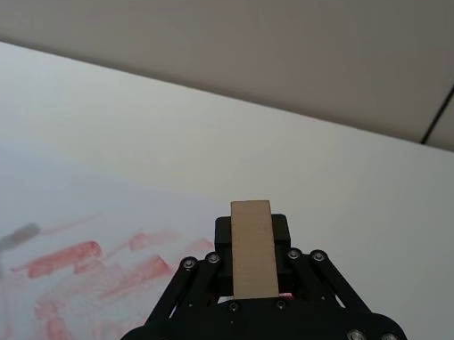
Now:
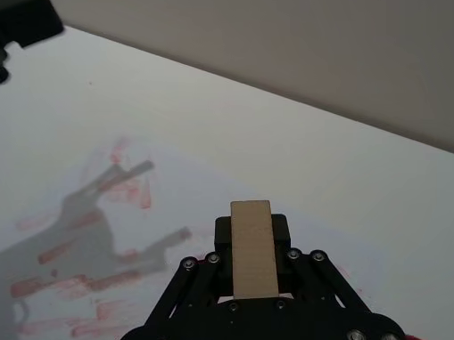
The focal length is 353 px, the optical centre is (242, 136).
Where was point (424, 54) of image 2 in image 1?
[285, 18]
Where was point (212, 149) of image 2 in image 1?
[71, 131]
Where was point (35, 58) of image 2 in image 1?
out of view
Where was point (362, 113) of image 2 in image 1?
[236, 87]
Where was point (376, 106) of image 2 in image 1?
[248, 78]
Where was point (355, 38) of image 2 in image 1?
[220, 6]
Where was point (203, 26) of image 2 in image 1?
[59, 2]
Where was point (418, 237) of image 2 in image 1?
[294, 194]
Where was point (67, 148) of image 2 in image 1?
out of view
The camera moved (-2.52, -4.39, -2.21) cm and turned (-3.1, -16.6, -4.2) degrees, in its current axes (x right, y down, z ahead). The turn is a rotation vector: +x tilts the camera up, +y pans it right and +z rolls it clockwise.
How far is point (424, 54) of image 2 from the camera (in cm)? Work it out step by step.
In image 1: (285, 18)
Lens distortion: small
With the camera's turn undone = (285, 18) rotated by (3.1, 16.6, 4.2) degrees = (409, -7)
Disparity in y = -7 - 54 = -61 px
Pixels from centre = -7 - 136 = -143 px
Depth = (focal length * move down - pixels from centre * move ahead) / disparity = (353 * (-4.39) - (-143) * (-2.21)) / (-61) = (-1549.67 - 316.03) / (-61) = -1865.7 / (-61) = 30.6 cm
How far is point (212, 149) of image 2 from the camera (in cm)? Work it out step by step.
In image 1: (71, 131)
Lens distortion: small
With the camera's turn undone = (71, 131) rotated by (3.1, 16.6, 4.2) degrees = (186, 105)
Disparity in y = 105 - 149 = -44 px
Pixels from centre = 105 - 136 = -31 px
Depth = (focal length * move down - pixels from centre * move ahead) / disparity = (353 * (-4.39) - (-31) * (-2.21)) / (-44) = (-1549.67 - 68.51) / (-44) = -1618.18 / (-44) = 36.8 cm
